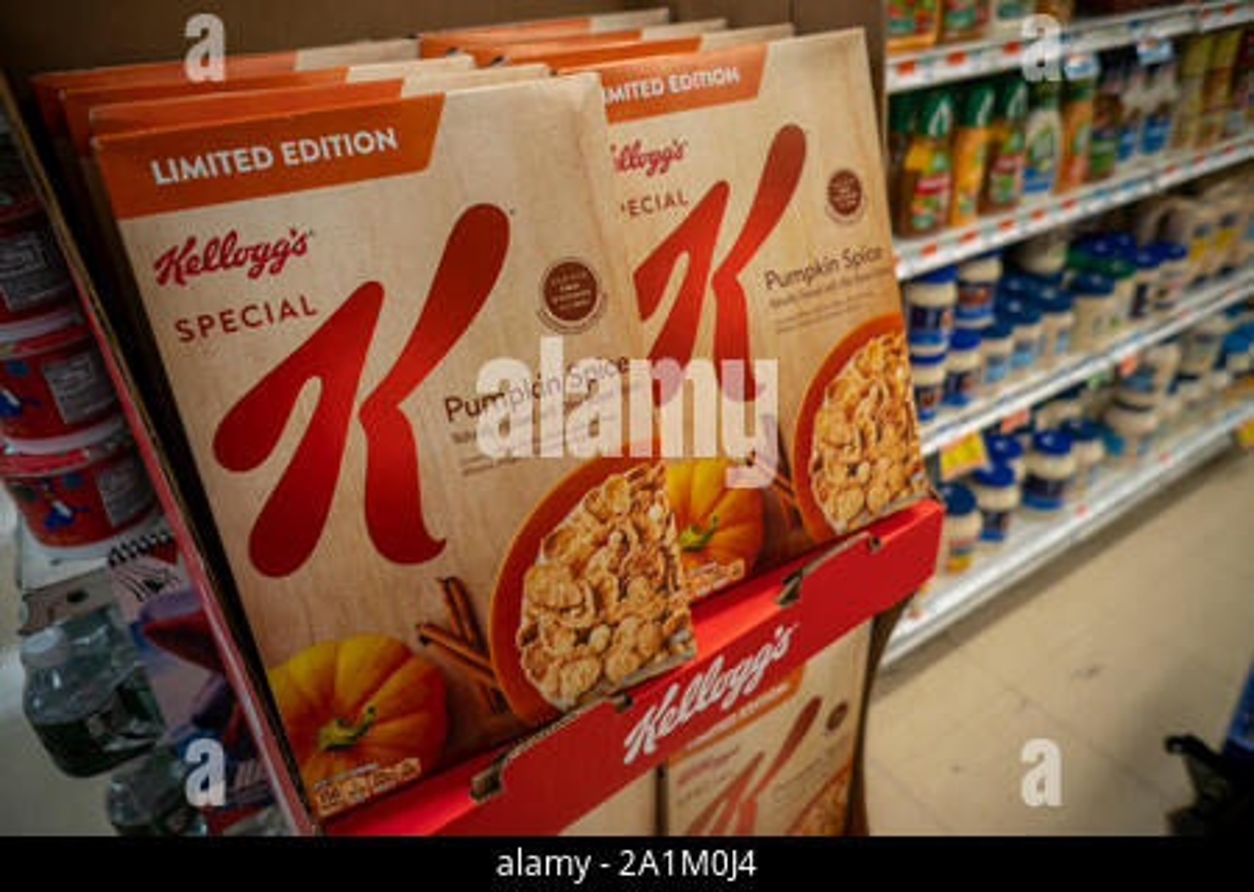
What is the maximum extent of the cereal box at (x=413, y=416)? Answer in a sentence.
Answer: At full length, the cereal box at (x=413, y=416) measures close to 10.6 inches.
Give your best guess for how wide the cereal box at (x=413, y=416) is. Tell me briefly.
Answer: Edge to edge, the cereal box at (x=413, y=416) spans 7.4 inches.
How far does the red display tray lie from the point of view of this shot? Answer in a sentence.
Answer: From the viewpoint of this photo, the red display tray is 17.2 inches away.
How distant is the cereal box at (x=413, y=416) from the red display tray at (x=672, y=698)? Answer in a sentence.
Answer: The actual distance between the red display tray at (x=672, y=698) and the cereal box at (x=413, y=416) is close to 7.4 inches.
